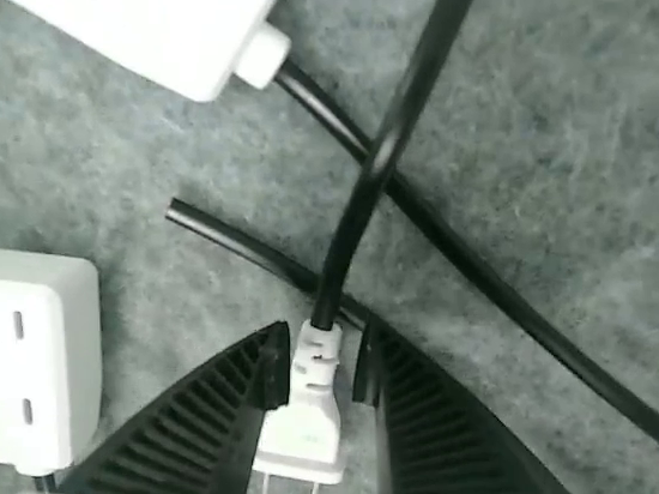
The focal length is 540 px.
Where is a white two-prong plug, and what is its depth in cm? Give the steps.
Pixel: (300, 429)
Edge pixels: (296, 479), (328, 330)
Apparent size = sqrt((328 - 296)^2 + (479 - 330)^2) = 152 px
Real size ≈ 3.8 cm
Distance = focal length * real size / apparent size = 540 * 3.8 / 152 = 13.5 cm
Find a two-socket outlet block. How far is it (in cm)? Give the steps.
Pixel: (14, 351)
Edge pixels: (13, 251), (21, 472)
Apparent size = sqrt((21 - 13)^2 + (472 - 251)^2) = 221 px
Real size ≈ 5.2 cm
Distance = focal length * real size / apparent size = 540 * 5.2 / 221 = 12.7 cm
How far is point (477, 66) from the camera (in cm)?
11.4
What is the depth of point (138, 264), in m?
0.132
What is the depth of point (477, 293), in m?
0.128
